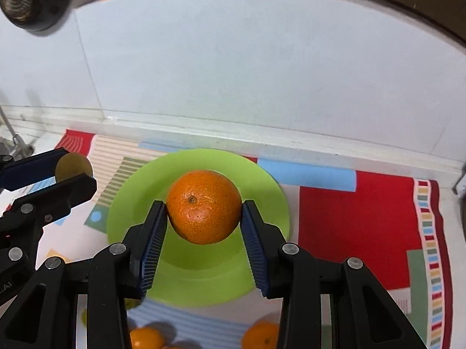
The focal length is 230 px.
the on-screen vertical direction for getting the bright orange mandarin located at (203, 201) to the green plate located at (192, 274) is down
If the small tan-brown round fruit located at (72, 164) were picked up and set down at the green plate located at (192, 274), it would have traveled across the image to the right.
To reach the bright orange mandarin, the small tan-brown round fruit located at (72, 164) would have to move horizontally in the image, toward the right.
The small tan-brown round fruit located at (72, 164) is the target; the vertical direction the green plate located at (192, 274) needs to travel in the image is up.
